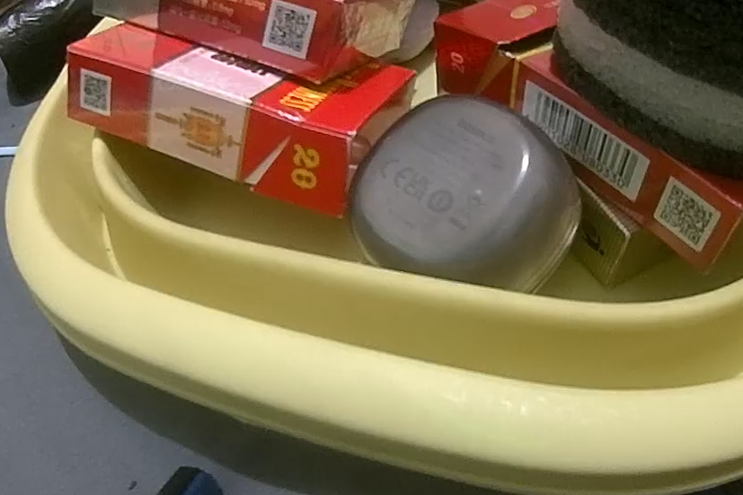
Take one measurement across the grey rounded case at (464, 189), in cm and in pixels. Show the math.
True size ≈ 4.9 cm
Edges: (357, 168), (581, 212)
Apparent size = √((581 − 357)² + (212 − 168)²) = 228 px
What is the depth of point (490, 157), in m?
0.108
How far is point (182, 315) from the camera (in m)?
0.088
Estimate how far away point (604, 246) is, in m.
0.123
